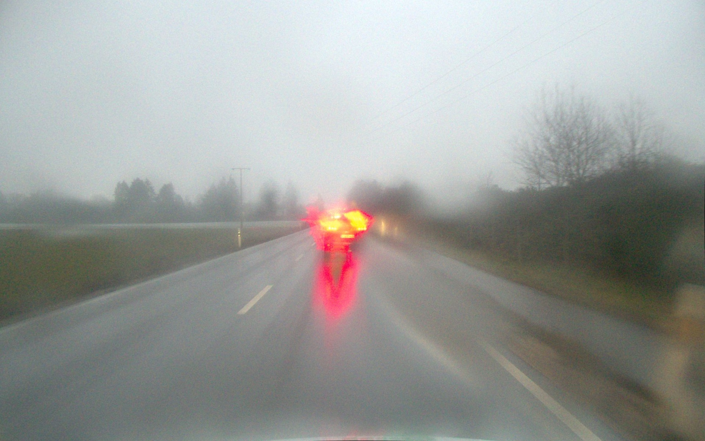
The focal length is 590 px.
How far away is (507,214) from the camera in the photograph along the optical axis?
98.2 ft

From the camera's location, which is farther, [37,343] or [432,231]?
[432,231]

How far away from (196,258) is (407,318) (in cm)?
1750

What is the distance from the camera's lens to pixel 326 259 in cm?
2140

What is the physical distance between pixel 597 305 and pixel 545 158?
1565 centimetres

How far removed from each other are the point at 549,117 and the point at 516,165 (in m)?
2.56

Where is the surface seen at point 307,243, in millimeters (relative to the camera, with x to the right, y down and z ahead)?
(-1845, 889, 21317)

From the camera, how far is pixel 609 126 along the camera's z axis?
32008mm

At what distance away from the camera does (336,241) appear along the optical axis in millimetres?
21386

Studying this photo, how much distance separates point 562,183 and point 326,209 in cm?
1171

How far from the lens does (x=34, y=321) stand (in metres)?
9.75

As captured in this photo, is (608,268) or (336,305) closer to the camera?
(608,268)

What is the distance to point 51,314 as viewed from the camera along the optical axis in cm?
1085

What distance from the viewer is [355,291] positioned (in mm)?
21476

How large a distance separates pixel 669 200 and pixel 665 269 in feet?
7.13

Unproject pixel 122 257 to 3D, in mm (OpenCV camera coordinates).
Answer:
(-17724, 2877, 44489)

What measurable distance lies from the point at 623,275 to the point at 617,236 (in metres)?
1.40

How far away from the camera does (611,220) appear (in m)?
19.4

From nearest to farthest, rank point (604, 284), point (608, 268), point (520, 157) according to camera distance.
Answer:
point (604, 284) → point (608, 268) → point (520, 157)

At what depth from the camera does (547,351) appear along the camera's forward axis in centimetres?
757

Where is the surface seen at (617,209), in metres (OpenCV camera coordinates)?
(8.37, -0.23, 19.19)

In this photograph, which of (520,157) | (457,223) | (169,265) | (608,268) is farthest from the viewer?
(457,223)

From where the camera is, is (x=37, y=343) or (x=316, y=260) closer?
(x=37, y=343)
